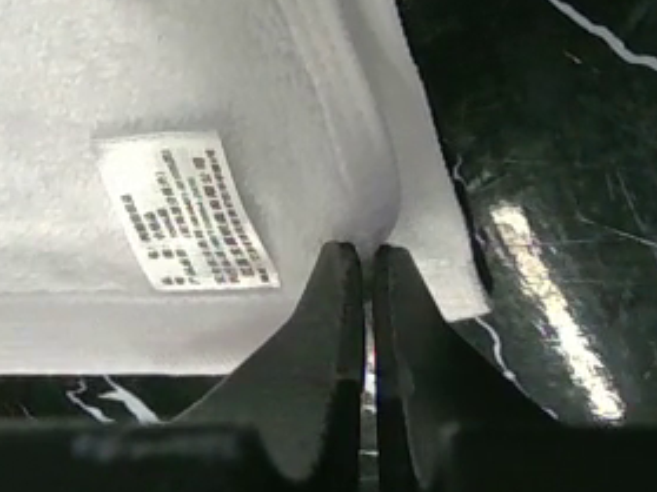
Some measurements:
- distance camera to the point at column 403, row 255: 14.0 centimetres
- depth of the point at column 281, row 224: 16.5 centimetres
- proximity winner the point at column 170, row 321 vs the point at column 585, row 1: The point at column 585, row 1
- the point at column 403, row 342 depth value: 10.3 centimetres
